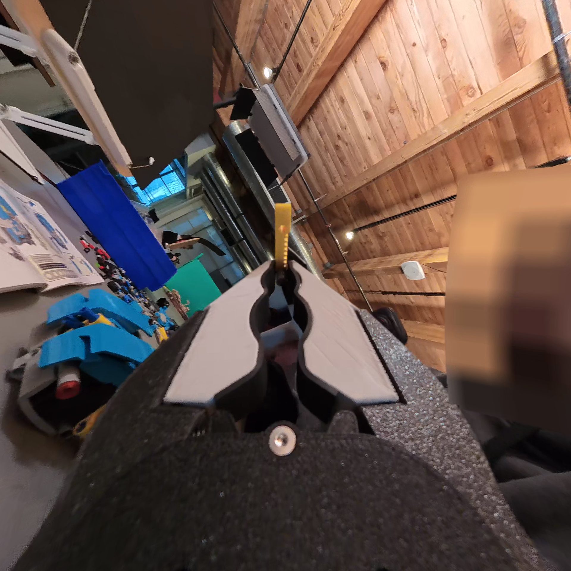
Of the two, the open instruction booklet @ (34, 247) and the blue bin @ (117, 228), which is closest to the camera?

the open instruction booklet

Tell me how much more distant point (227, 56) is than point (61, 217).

309 centimetres

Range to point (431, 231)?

290 centimetres

